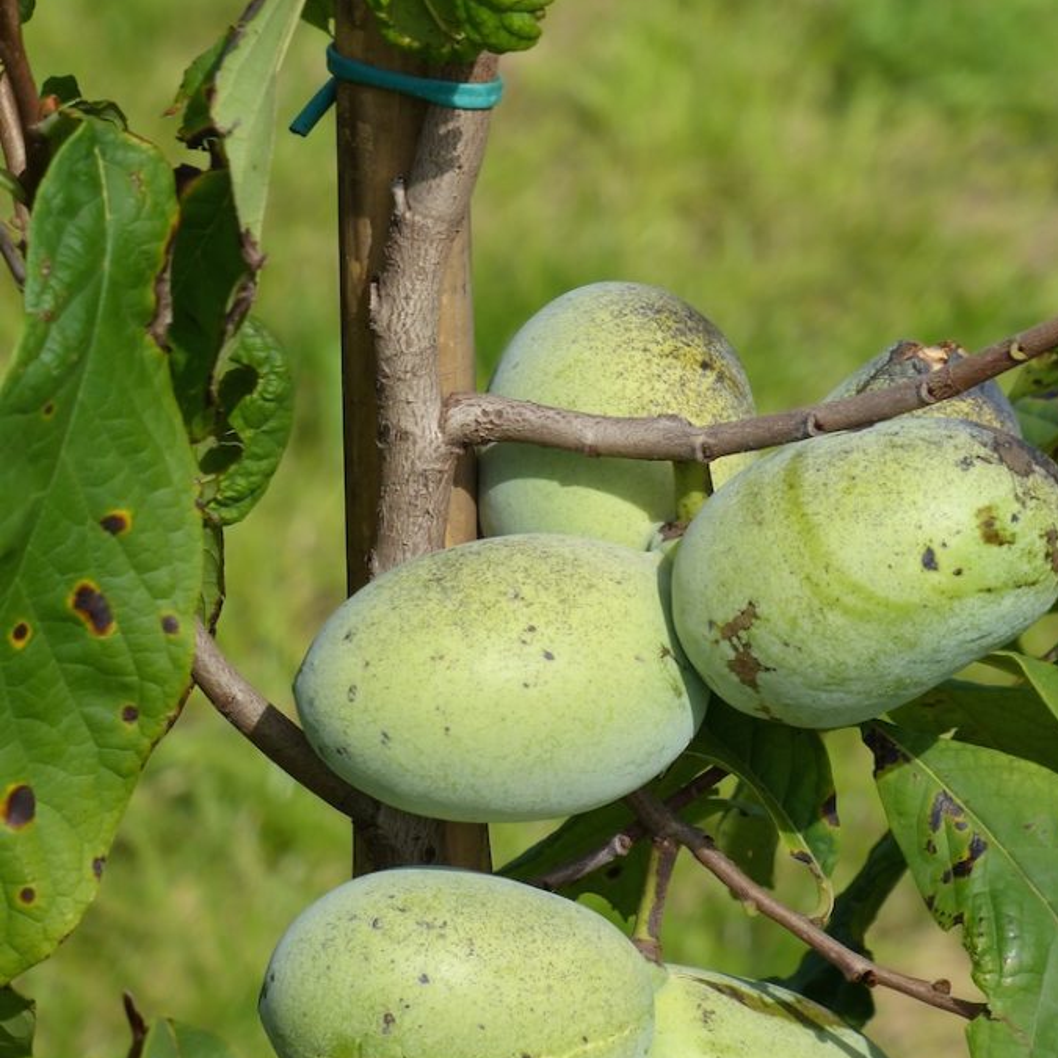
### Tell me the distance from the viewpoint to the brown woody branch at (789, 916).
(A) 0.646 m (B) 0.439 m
A

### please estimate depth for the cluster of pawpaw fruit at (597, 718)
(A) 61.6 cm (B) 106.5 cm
A

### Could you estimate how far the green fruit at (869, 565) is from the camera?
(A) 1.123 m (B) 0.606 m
B

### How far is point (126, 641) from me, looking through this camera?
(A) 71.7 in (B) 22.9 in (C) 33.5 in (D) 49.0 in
B

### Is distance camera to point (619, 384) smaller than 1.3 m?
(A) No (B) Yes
B

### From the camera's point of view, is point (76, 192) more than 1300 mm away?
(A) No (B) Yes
A

